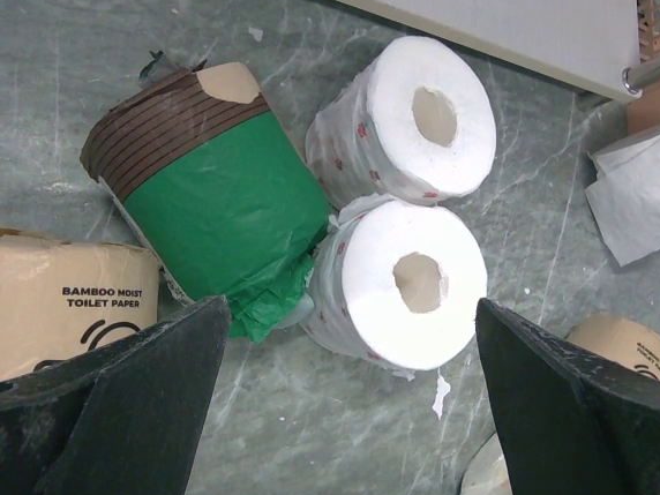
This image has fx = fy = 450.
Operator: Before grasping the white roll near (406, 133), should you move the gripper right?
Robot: Yep
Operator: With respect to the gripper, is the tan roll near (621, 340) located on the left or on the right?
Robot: right
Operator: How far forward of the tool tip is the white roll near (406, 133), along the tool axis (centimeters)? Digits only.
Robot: 16.8
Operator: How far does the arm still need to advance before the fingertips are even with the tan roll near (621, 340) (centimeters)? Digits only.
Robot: 12.8
